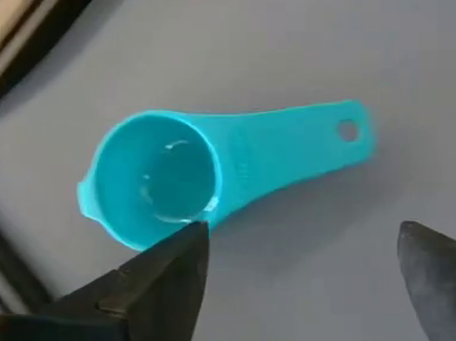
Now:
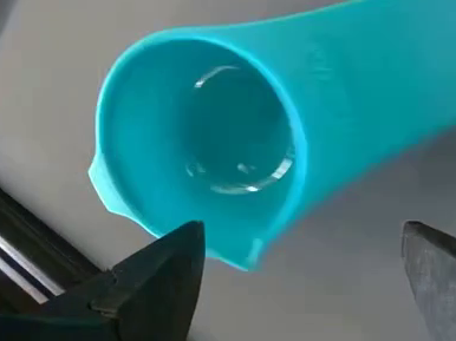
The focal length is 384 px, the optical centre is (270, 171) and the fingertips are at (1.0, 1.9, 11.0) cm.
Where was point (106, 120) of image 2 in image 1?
[103, 154]
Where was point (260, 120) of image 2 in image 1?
[198, 178]
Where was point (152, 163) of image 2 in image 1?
[123, 191]
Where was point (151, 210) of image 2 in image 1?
[115, 221]
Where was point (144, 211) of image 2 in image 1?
[112, 222]
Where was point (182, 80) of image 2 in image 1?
[156, 143]
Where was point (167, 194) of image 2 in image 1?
[127, 213]
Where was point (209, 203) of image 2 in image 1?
[154, 224]
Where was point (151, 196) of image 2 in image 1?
[118, 213]
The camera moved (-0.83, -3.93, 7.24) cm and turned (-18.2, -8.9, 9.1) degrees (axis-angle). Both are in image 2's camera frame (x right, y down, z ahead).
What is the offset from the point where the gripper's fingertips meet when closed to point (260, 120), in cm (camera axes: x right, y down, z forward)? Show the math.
Same point in image 1: (198, 178)
Lens distortion: small
Corrected for the turn = (198, 178) rotated by (18.2, 8.9, -9.1) degrees = (249, 61)
Disparity in y = 61 − 120 = -59 px
Pixels from centre = 61 − 171 = -110 px
Depth = (focal length × move down − pixels from centre × move ahead) ÷ disparity = (384 × (-3.93) − (-110) × 7.24) ÷ (-59) = (-1509.12 − (-796.4)) ÷ (-59) = -712.72 ÷ (-59) = 12.1 cm
Right of the camera = (x − centre x) × depth ÷ focal length = (260 − 270) × 12.1 ÷ 384 = -0.3 cm
Down from the camera = (y − centre y) × depth ÷ focal length = (120 − 171) × 12.1 ÷ 384 = -1.6 cm
Offset = (right, down, depth) − fingertips = (-0.3, -1.6, 12.1) − (1.0, 1.9, 11.0) = (-1.3, -3.5, 1.1) cm
Would the fingertips close on that exact spot? no
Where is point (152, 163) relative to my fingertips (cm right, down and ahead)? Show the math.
Same point in image 1: (123, 191)
Lens distortion: small
Corrected for the turn = (123, 191) rotated by (18.2, 8.9, -9.1) degrees = (181, 87)
Disparity in y = 87 − 163 = -76 px
Pixels from centre = 87 − 171 = -84 px
Depth = (focal length × move down − pixels from centre × move ahead) ÷ disparity = (384 × (-3.93) − (-84) × 7.24) ÷ (-76) = (-1509.12 − (-608.16)) ÷ (-76) = -900.96 ÷ (-76) = 11.9 cm
Right of the camera = (x − centre x) × depth ÷ focal length = (152 − 270) × 11.9 ÷ 384 = -3.7 cm
Down from the camera = (y − centre y) × depth ÷ focal length = (163 − 171) × 11.9 ÷ 384 = -0.2 cm
Offset = (right, down, depth) − fingertips = (-3.7, -0.2, 11.9) − (1.0, 1.9, 11.0) = (-4.7, -2.1, 0.9) cm
Would the fingertips close on that exact spot? no
